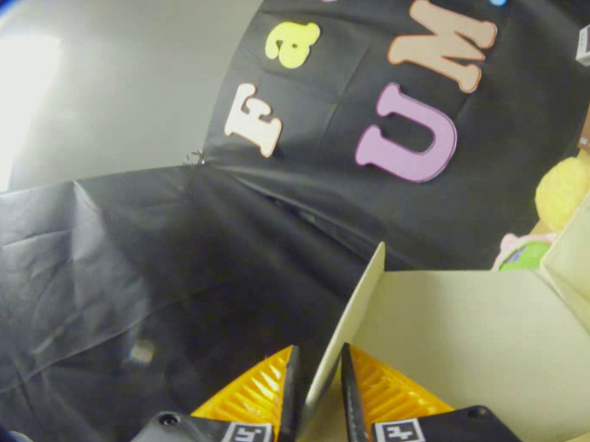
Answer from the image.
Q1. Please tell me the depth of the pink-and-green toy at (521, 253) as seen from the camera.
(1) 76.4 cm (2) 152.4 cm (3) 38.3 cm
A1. 3

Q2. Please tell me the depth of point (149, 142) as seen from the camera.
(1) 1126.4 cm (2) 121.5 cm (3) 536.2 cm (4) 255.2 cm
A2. 2

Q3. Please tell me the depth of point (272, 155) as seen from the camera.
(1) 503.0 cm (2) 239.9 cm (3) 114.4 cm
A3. 3

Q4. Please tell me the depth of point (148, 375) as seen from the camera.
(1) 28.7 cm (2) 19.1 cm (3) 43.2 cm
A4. 3

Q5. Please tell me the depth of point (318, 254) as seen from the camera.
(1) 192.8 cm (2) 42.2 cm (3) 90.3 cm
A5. 3

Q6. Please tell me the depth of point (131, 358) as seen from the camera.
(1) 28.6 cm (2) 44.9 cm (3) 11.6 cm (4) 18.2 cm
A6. 2

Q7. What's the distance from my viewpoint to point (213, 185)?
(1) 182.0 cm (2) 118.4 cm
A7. 2

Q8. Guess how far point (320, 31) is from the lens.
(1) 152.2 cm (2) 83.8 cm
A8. 2

